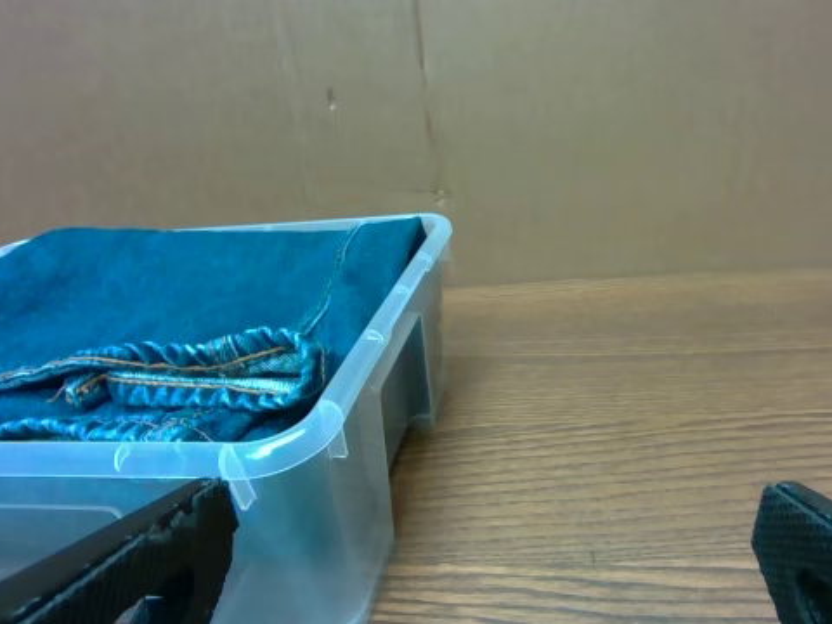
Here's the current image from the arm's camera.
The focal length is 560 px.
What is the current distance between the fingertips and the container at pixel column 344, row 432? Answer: 5.9in.
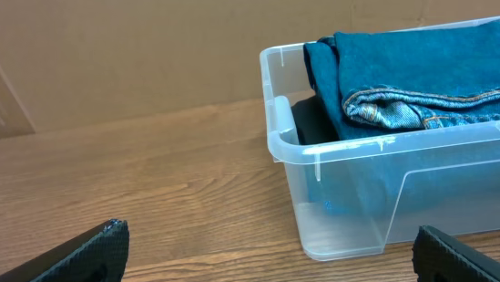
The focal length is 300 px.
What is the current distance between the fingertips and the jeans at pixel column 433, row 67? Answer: 10.7in.
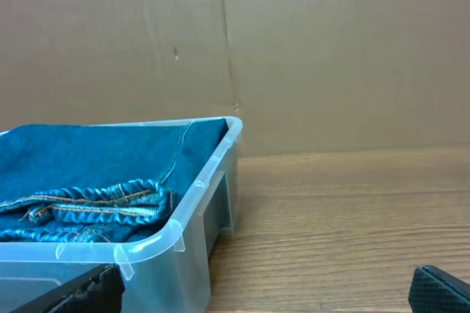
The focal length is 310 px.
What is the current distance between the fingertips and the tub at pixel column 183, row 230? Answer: 5.3in.
